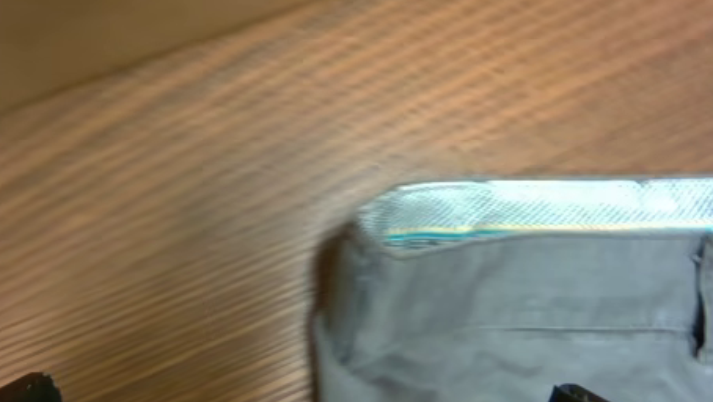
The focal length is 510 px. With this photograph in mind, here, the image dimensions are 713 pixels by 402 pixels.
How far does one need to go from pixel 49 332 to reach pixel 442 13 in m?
0.210

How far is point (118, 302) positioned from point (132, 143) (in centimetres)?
6.5

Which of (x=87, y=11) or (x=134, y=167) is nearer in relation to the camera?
(x=87, y=11)

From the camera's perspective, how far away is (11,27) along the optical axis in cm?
15.5

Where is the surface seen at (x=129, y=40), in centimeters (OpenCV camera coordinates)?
(-8.7, -6.2, 19.0)

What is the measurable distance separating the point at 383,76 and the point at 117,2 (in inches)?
4.26

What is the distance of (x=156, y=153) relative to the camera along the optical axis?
0.204 m

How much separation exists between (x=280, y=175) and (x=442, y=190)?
6.6 centimetres

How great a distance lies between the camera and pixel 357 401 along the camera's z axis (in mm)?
192

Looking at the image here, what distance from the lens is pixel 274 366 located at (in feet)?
0.626

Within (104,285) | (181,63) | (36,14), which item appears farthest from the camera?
(181,63)

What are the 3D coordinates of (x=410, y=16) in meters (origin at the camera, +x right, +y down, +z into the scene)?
(0.023, -0.080, 0.229)

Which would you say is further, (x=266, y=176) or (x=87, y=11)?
(x=266, y=176)

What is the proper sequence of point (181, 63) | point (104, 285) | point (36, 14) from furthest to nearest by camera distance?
point (181, 63) → point (104, 285) → point (36, 14)

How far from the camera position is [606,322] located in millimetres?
209

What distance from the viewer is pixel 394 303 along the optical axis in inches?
7.93

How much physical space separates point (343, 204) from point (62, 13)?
0.120 meters

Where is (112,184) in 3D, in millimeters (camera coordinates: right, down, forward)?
(-100, -7, 199)

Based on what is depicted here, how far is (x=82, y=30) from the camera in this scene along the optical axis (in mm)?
173

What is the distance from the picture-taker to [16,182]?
0.638ft

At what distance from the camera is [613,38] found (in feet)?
0.780

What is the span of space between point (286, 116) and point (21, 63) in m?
0.101

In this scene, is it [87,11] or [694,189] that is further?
[694,189]
